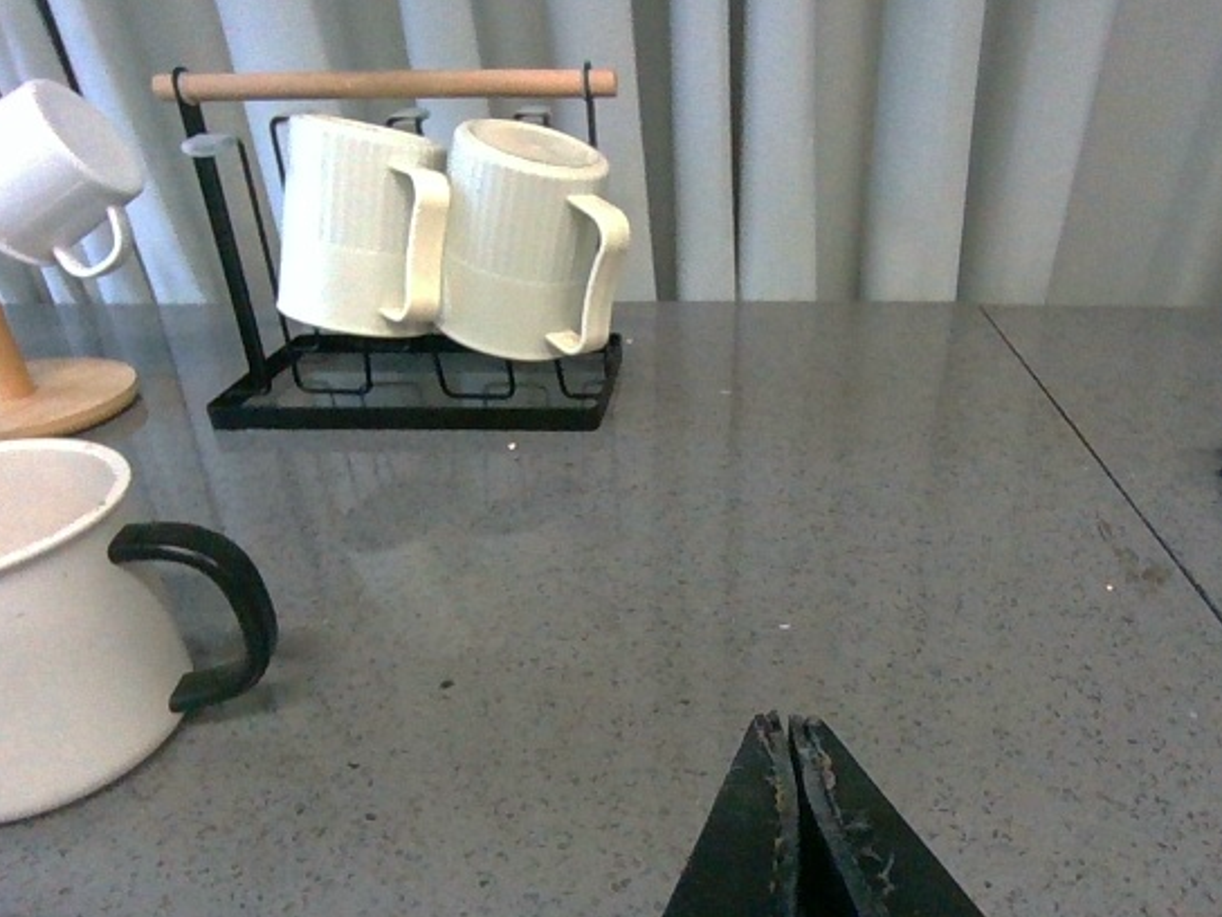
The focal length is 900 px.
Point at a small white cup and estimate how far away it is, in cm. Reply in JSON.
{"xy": [362, 207], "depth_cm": 43.3}
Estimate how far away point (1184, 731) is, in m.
0.29
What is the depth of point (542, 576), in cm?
37.5
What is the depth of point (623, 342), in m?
0.63
